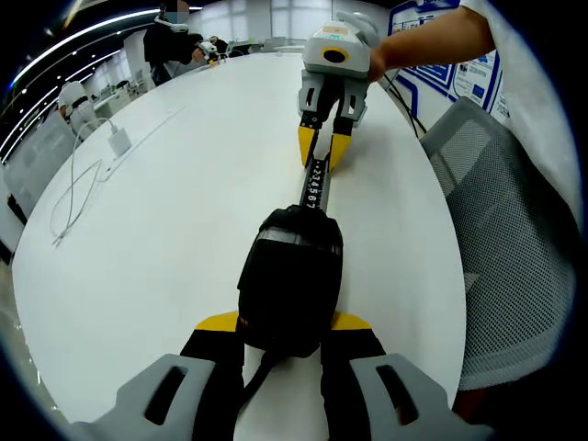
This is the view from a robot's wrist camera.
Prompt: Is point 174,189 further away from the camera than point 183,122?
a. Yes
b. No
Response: b

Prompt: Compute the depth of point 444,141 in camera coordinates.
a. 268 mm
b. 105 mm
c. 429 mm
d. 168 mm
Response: a

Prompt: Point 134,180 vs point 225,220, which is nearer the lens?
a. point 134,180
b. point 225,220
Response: b

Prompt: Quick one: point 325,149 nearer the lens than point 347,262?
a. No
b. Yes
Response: a

